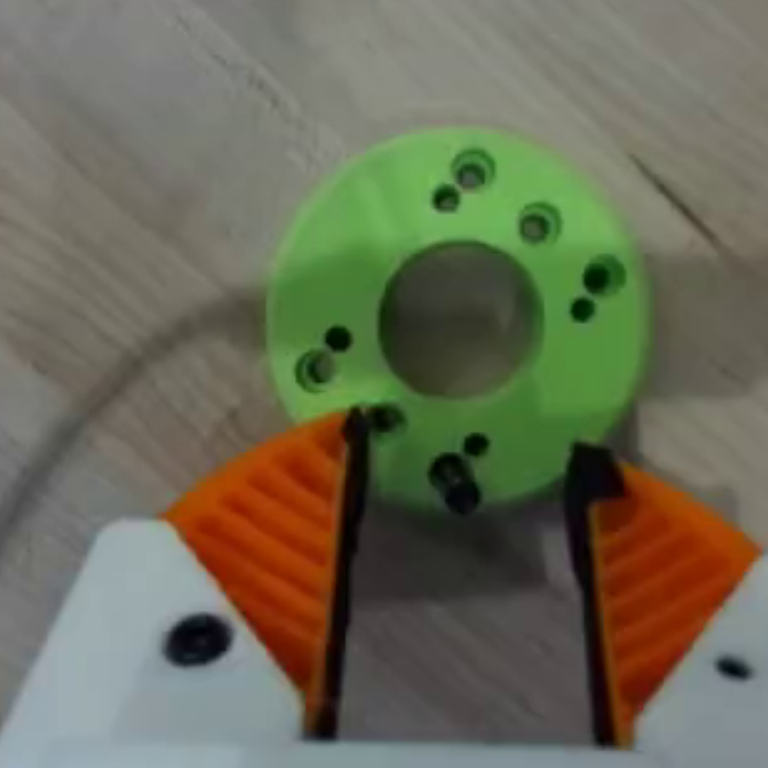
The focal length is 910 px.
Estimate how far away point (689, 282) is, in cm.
22.7
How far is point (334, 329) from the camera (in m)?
0.207
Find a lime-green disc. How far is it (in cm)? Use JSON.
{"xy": [448, 187], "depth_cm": 20.3}
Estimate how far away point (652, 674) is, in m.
0.142
